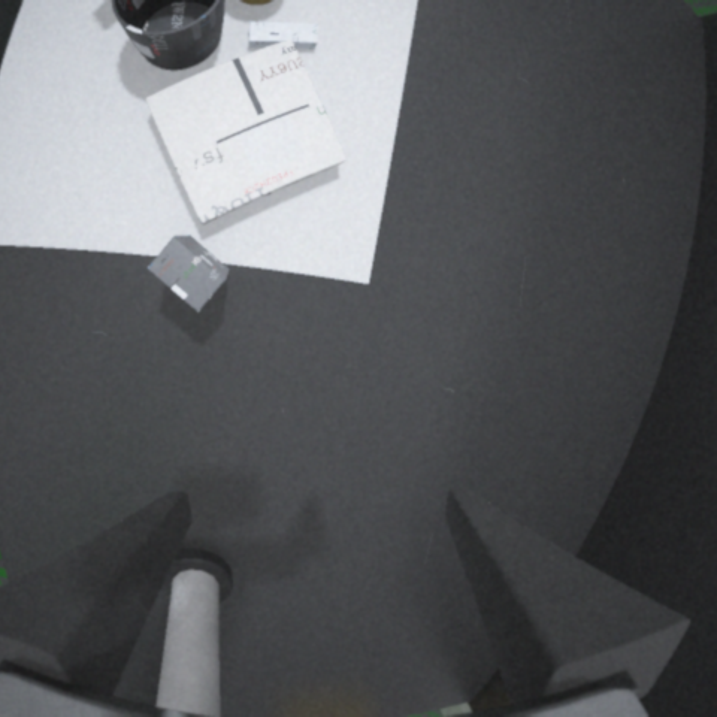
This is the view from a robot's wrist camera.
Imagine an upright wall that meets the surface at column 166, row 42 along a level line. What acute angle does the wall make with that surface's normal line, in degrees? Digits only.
89
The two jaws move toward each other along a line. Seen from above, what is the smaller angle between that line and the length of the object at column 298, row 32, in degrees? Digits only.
1
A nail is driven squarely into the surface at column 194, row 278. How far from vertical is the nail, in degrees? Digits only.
0
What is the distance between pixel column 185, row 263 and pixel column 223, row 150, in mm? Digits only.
109
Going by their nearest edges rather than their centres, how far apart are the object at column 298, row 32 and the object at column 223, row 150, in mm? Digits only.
5
